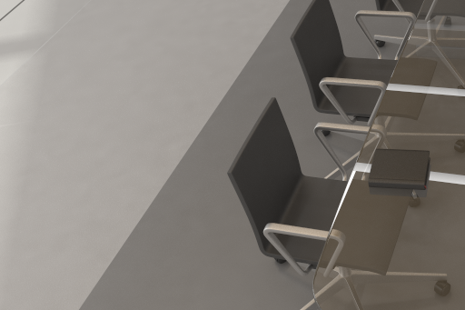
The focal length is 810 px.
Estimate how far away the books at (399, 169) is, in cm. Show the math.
Edges: (370, 168), (429, 170)
True size ≈ 19.3 cm
Size in pixels = √((429 - 370)² + (170 - 168)²) = 59 px
Depth = focal length × true size / size in pixels = 810 × 19.3 / 59 = 265.0 cm
